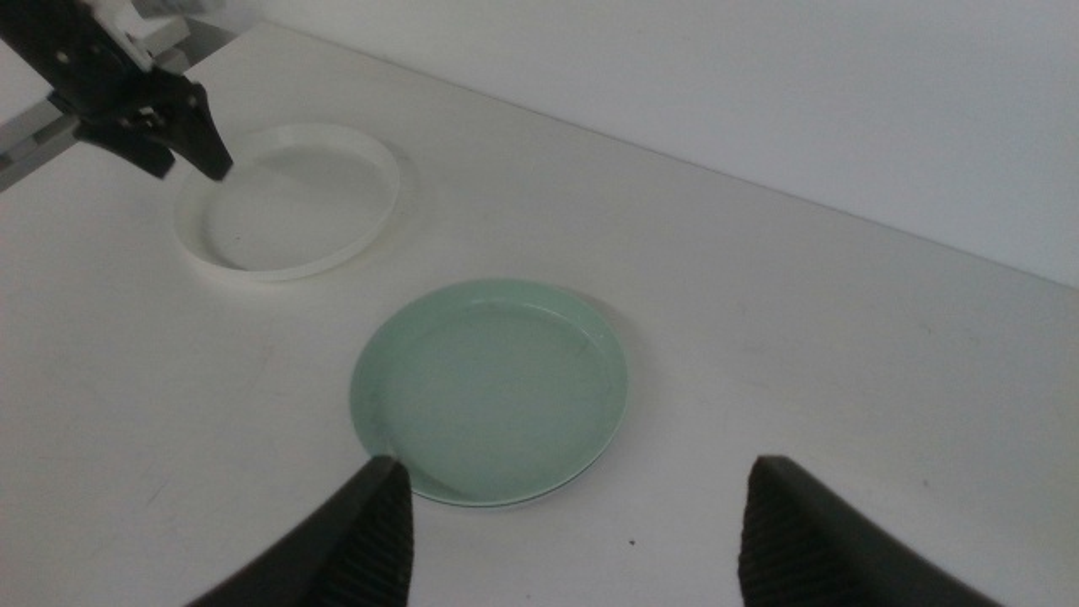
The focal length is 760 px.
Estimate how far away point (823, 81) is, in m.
0.557
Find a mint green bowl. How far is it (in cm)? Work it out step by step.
Pixel: (489, 388)
Endpoints: (349, 392), (628, 392)
Span in the image = 628 − 349 = 279 px
Real span ≈ 18.4 cm
Distance from the camera = focal length × real span ÷ span in the image = 760 × 18.4 ÷ 279 = 50.1 cm
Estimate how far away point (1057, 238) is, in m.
0.541
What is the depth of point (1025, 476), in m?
0.462
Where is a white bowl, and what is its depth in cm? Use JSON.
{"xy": [297, 201], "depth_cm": 65.4}
